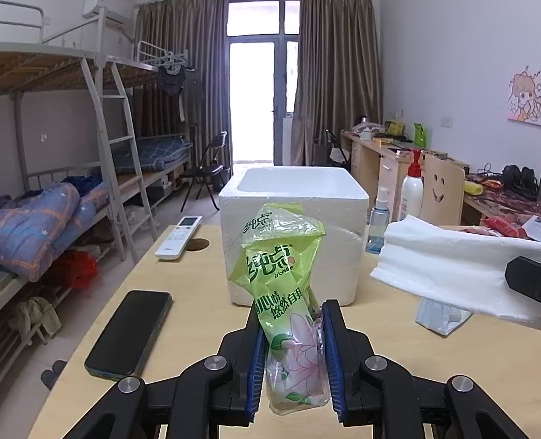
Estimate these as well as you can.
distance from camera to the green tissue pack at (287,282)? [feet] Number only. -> 0.3
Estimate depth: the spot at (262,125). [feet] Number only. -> 12.4
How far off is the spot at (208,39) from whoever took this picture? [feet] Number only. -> 10.4
